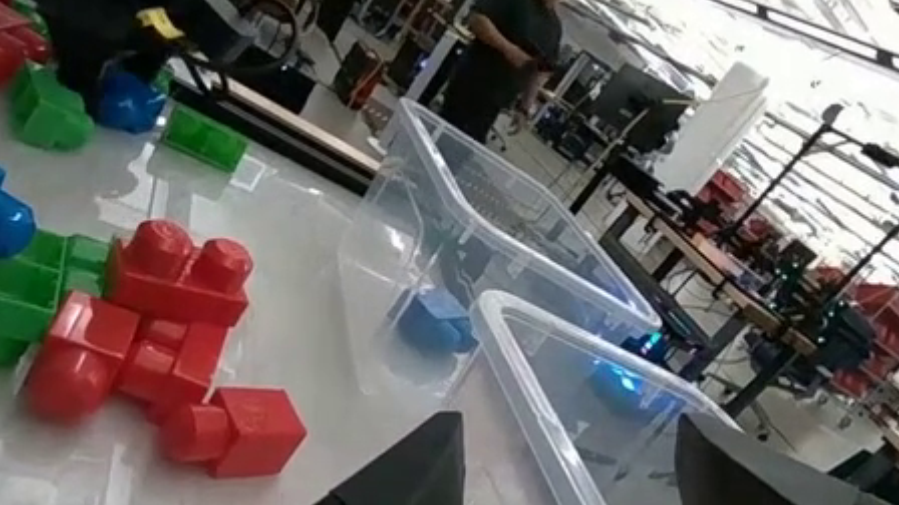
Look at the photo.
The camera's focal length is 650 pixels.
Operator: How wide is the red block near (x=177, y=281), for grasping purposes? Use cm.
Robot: About 4 cm across.
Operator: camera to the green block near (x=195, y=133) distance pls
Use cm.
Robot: 56 cm, roughly.
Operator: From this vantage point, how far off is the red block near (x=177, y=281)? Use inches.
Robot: 13 in or so.
